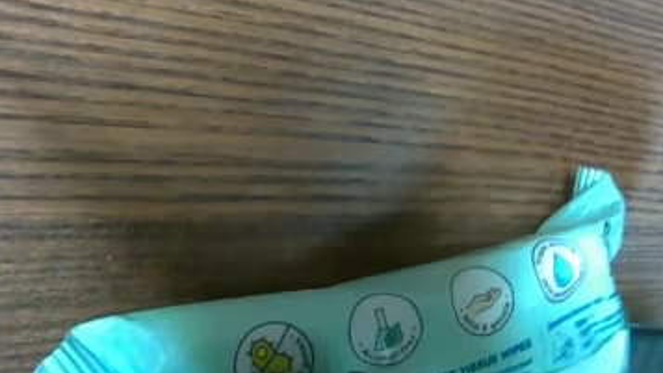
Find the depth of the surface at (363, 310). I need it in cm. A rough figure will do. 10
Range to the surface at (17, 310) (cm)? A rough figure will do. 9
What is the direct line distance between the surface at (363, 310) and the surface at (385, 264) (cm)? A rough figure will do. 3
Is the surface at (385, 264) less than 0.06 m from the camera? no
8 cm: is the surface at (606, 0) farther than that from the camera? yes
